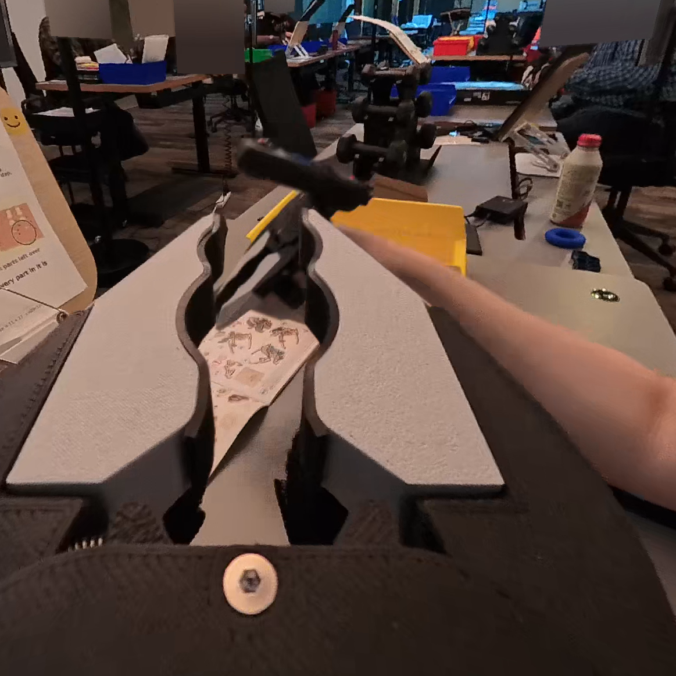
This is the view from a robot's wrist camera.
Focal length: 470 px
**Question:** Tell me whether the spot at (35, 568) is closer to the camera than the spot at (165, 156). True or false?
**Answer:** True.

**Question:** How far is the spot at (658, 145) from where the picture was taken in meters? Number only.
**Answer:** 1.929

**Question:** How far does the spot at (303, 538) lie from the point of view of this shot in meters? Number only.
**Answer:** 0.404

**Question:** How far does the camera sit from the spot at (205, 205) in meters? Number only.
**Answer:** 2.855

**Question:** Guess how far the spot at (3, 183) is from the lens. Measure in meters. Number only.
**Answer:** 0.342

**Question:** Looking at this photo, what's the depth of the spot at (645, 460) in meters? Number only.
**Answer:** 0.450

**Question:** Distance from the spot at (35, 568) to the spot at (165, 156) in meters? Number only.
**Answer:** 4.463

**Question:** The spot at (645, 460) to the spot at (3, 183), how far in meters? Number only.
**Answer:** 0.582

